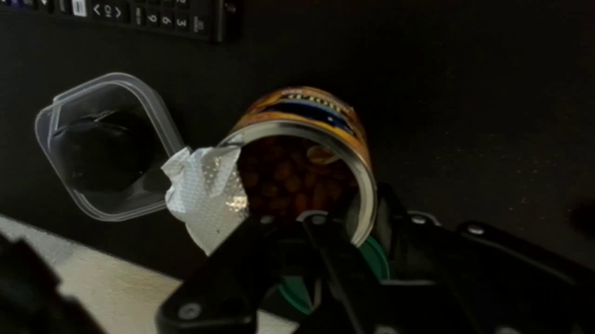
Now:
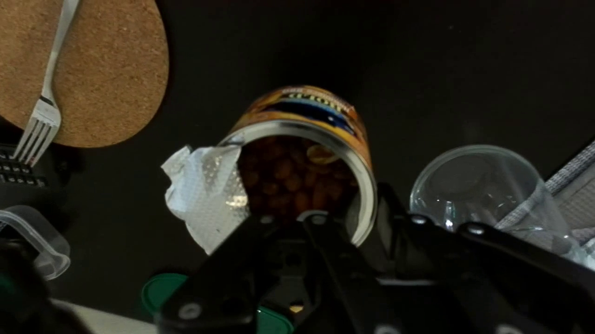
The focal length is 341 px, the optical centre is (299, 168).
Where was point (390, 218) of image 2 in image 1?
on the gripper
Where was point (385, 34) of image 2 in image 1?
out of view
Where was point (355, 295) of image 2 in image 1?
on the gripper
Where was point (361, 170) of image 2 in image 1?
moved
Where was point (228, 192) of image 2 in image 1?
moved
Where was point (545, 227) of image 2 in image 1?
out of view
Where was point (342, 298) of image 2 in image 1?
on the gripper
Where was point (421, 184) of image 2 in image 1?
out of view
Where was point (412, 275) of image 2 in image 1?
on the gripper
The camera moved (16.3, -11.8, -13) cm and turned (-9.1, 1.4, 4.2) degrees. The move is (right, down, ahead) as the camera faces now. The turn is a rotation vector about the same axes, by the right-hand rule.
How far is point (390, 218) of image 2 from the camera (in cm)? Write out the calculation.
Match in image 1: it moves with the camera, so can't triangulate
Depth by eye ≈ 13.7 cm
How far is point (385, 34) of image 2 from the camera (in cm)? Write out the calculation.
Match in image 1: out of view, so can't triangulate
Depth by eye ≈ 23.2 cm
